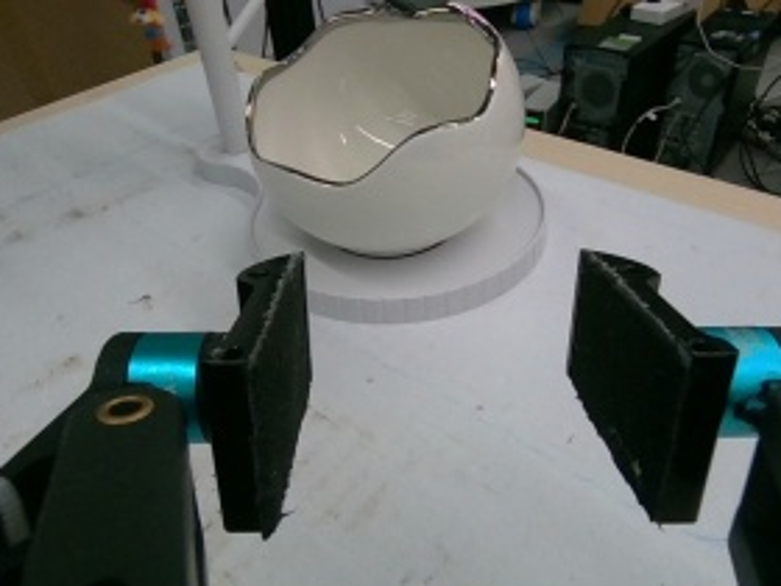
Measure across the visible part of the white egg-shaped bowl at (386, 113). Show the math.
Actual size ≈ 12.9 cm
Edges: (249, 138), (522, 126)
Size in pixels = sqrt((522 - 249)^2 + (138 - 126)^2) = 273 px
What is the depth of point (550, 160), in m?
0.418
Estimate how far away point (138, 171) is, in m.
0.436
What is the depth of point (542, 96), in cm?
175.9
